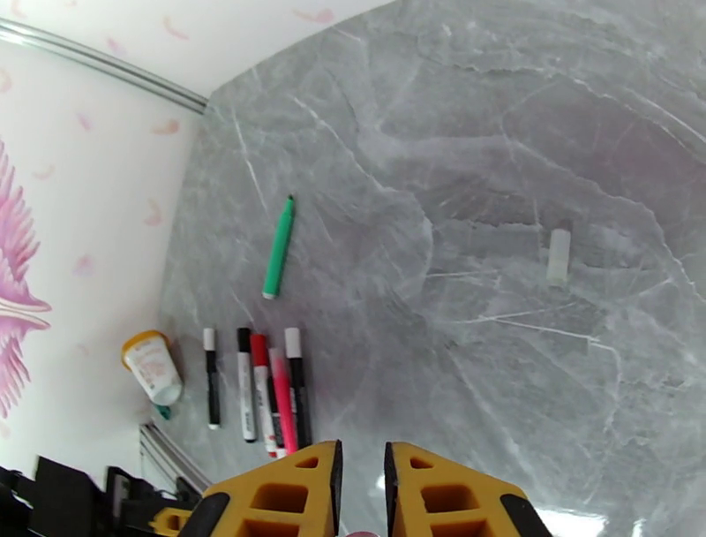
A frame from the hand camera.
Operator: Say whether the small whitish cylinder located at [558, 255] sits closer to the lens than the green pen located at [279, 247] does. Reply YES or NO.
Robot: YES.
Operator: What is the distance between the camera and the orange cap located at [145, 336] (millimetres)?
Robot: Roughly 542 millimetres.
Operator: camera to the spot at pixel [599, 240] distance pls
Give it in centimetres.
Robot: Roughly 22.9 centimetres.
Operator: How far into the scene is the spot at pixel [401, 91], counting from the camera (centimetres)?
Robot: Roughly 36.8 centimetres.
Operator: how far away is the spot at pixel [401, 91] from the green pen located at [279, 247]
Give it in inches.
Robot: Roughly 8.7 inches.
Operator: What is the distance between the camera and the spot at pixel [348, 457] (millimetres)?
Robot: Roughly 328 millimetres.
